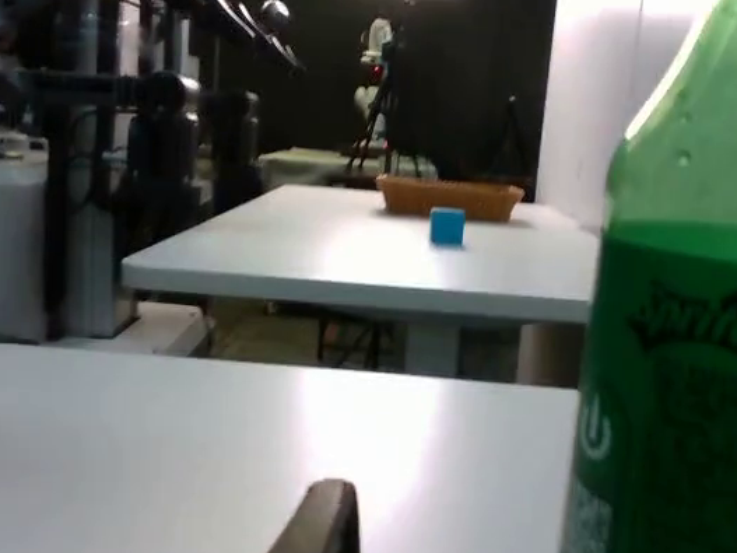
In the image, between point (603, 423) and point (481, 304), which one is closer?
point (603, 423)

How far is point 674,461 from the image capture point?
9.8 centimetres

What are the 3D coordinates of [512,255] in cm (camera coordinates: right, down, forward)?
(20.9, -3.1, 123.0)

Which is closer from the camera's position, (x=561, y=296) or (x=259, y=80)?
(x=561, y=296)

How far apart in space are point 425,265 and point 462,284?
12.0cm

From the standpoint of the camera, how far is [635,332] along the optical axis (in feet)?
0.336

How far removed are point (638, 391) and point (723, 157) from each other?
0.097 feet

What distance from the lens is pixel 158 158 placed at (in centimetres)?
121.0

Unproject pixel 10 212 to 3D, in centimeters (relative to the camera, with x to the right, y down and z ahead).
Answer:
(-48.2, -8.6, 117.9)

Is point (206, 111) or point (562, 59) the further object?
point (562, 59)

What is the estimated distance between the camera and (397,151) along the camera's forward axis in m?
5.004

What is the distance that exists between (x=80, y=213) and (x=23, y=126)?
0.462 ft

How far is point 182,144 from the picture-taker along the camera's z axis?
121.4 cm

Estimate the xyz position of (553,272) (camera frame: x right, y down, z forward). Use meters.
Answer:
(0.242, -0.006, 1.112)

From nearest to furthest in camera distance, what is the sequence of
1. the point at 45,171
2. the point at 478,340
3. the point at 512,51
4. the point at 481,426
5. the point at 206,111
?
the point at 481,426 < the point at 478,340 < the point at 45,171 < the point at 206,111 < the point at 512,51

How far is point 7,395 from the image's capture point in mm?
489

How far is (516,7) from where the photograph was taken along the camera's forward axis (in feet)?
16.192

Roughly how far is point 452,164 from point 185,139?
391.5cm

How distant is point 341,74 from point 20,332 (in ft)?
13.828

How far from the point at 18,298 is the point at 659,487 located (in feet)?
4.043

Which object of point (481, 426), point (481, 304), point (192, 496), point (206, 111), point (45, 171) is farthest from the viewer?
point (206, 111)

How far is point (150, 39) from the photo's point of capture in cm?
156.3

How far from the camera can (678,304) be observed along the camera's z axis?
0.320 feet
